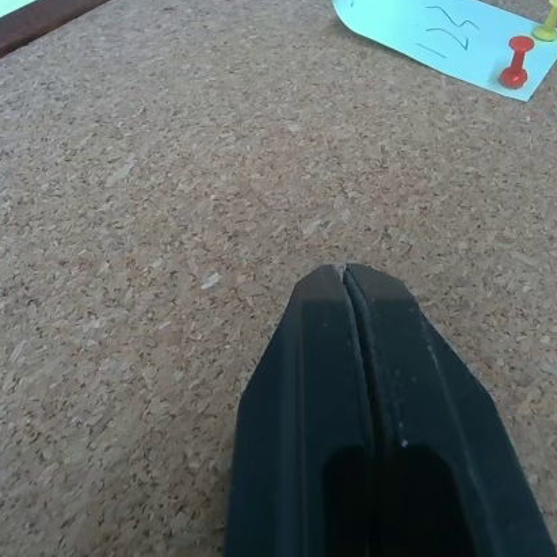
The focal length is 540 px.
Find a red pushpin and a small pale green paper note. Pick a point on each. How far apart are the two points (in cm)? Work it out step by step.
Red pushpin: at (514, 76), depth ≈ 15.7 cm
Small pale green paper note: at (445, 29), depth ≈ 18.0 cm
Offset in the image plane ≈ 2.7 cm
Depth offset = 18.0 - 15.7 = 2.3 cm
Total distance = sqrt(offset in the image plane^2 + depth offset^2) = sqrt(2.7^2 + 2.3^2) = 3.5 cm
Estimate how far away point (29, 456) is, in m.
0.087
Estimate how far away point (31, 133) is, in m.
0.141
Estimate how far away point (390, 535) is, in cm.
6.1
